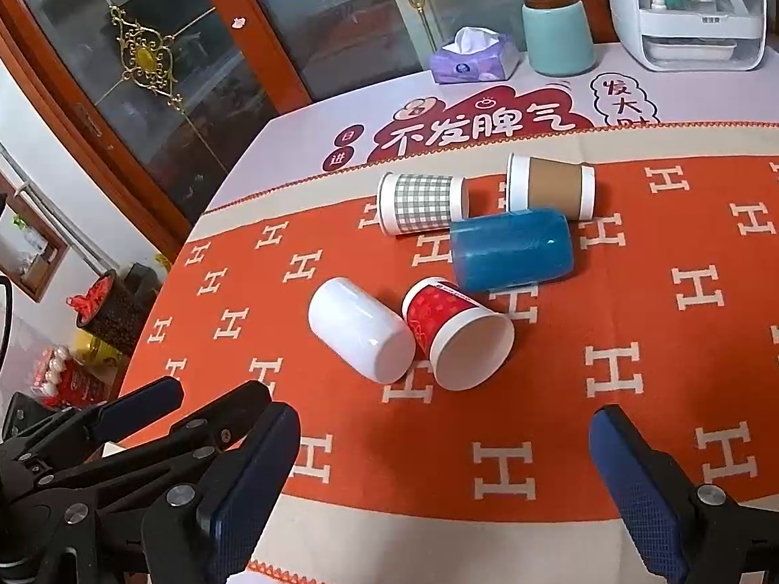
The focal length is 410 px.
Q1. Is the teal jar lost if only the left half of the frame is kept?
A1. Yes.

Q2. To make the blue cup at <510, 249> as far from the camera as the teal jar, which way would the blue cup at <510, 249> need to move, toward the camera or away from the camera?
A2. Away from the camera.

Q3. To close the gap between the teal jar and the white cup at <367, 334> by moving only the white cup at <367, 334>, which way should the arm slide it in the image, left or right?
A3. Right.

Q4. Pushing the blue cup at <510, 249> leftward: does that bring it nearer the image centre?
A4. Yes.

Q5. If the camera may only move in a straight line, which of the red cup at <465, 340> or the teal jar is the shorter trip to bump?
A5. The red cup.

Q6. Suppose the blue cup at <510, 249> gets flicked horizontally so it leaves the picture as soon as possible. Does it go right or left?
A6. Right.

